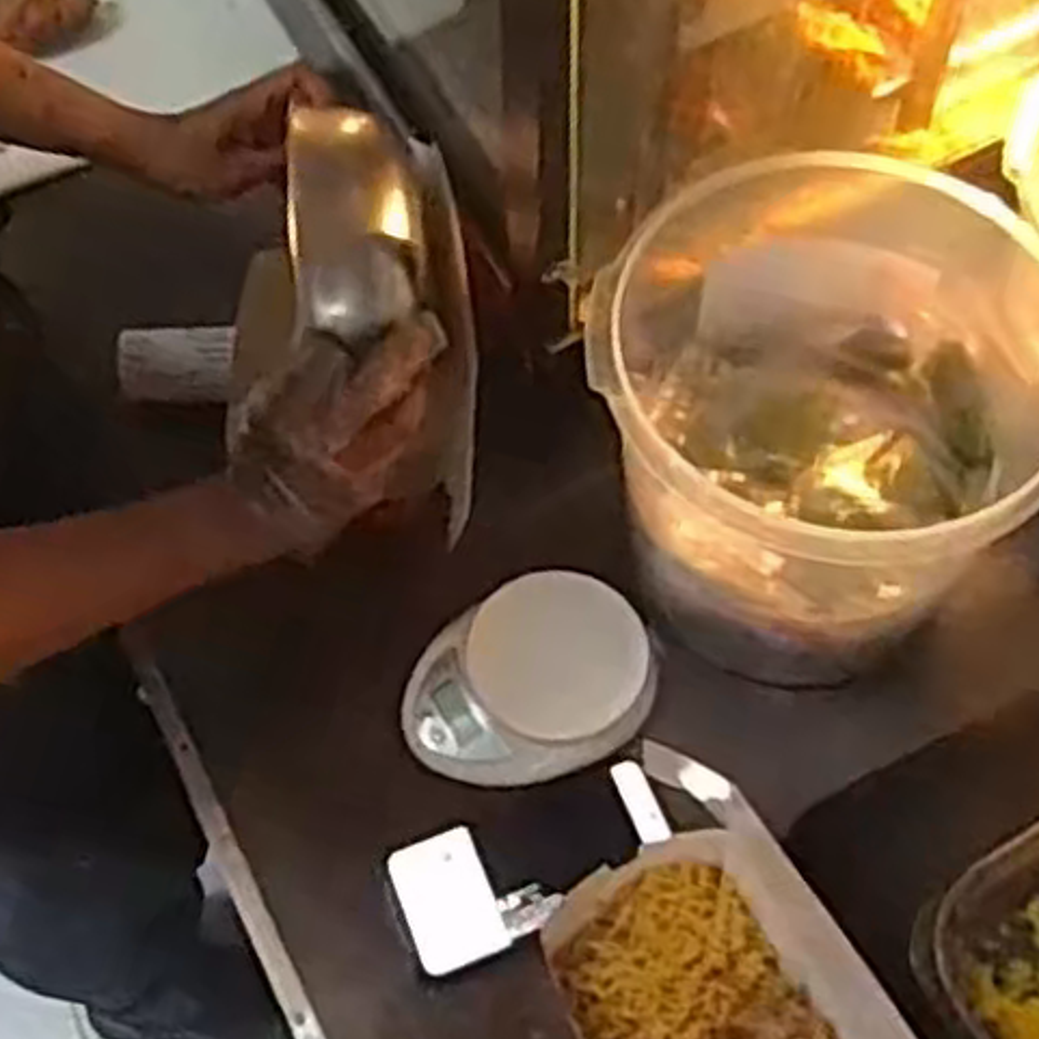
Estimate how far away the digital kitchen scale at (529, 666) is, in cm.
82.5
